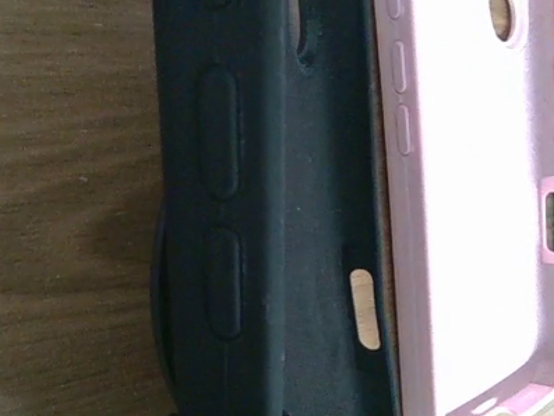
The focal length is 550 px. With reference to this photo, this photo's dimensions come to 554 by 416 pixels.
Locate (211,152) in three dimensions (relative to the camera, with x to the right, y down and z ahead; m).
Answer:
(-0.006, -0.005, 0.052)

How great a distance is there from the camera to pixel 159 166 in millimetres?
96

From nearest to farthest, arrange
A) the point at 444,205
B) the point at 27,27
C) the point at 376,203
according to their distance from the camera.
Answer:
the point at 27,27 < the point at 376,203 < the point at 444,205

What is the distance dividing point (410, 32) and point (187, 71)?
0.293ft

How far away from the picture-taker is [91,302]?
0.287ft

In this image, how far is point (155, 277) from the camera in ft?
0.304

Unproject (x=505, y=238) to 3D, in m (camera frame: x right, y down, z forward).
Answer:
(0.066, 0.009, 0.166)

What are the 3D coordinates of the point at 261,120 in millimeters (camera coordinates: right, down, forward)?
(-2, -8, 52)

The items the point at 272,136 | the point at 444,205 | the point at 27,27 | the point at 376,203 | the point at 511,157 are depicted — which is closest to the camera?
the point at 272,136

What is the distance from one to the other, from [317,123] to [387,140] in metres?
0.029

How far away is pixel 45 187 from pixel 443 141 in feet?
0.321

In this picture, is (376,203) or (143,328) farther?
(376,203)

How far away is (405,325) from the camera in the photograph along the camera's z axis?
0.136 meters

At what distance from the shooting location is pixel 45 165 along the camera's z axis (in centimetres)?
8.3

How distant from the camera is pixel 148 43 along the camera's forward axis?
9.5 centimetres

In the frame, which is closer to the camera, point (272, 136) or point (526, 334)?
point (272, 136)

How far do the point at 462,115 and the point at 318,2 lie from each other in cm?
5.7

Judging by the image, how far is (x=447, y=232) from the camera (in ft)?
0.471

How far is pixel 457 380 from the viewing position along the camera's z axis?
0.152m

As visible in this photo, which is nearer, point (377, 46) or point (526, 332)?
point (377, 46)

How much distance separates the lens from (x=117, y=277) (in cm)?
9.1

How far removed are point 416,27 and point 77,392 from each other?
103mm

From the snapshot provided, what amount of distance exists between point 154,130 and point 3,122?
2.5cm
